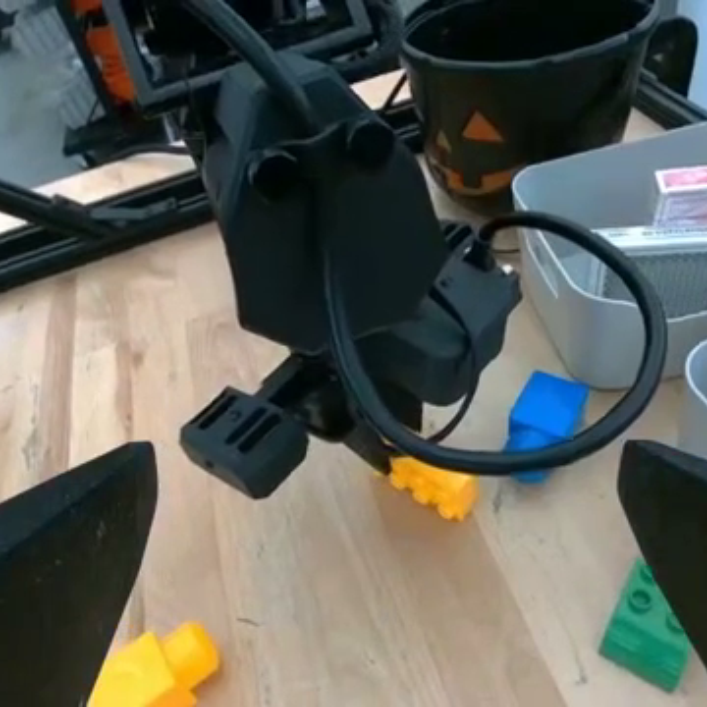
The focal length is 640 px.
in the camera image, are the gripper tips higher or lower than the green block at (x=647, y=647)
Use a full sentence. In the camera image, the gripper tips appear higher than the green block at (x=647, y=647).
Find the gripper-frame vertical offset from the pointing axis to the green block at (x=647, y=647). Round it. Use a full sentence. For the arm to point straight at the green block at (x=647, y=647), its up/down shift in gripper coordinates is 6 inches down.
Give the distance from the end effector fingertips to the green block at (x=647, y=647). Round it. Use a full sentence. Measured at the fingertips, my distance to the green block at (x=647, y=647) is 9 inches.
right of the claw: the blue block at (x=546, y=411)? yes
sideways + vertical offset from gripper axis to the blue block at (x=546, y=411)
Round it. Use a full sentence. The alignment correction needed for the blue block at (x=546, y=411) in the gripper's frame is 4 inches right and 4 inches down.
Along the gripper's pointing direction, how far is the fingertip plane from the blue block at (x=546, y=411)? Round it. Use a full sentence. Counting only the direction the gripper points, the blue block at (x=546, y=411) is ahead of the jaw tips by 8 inches.
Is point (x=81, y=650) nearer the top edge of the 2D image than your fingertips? No.
